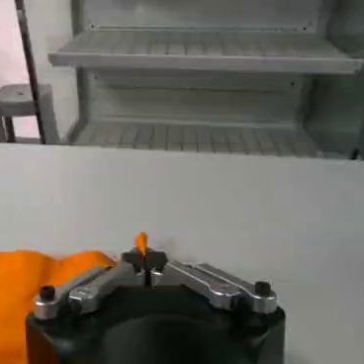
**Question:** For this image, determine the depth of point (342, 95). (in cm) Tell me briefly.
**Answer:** The camera's distance to point (342, 95) comes out to 114.7 centimetres.

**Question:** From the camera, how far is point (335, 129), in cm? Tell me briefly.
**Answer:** The picture puts point (335, 129) at a depth of 116.7 centimetres.

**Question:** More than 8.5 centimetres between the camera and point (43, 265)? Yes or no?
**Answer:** Yes.

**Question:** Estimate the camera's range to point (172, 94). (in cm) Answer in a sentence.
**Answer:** Seen from the camera, point (172, 94) lies at a depth of 136.8 centimetres.

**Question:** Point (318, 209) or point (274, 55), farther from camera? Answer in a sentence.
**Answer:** Of the pair point (318, 209) and point (274, 55), the one farther out is point (274, 55).

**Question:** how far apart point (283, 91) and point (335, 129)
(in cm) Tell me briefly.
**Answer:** Point (283, 91) and point (335, 129) are 28.4 centimetres apart.

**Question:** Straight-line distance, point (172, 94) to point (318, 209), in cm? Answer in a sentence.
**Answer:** The direct distance between point (172, 94) and point (318, 209) works out to 115.9 centimetres.

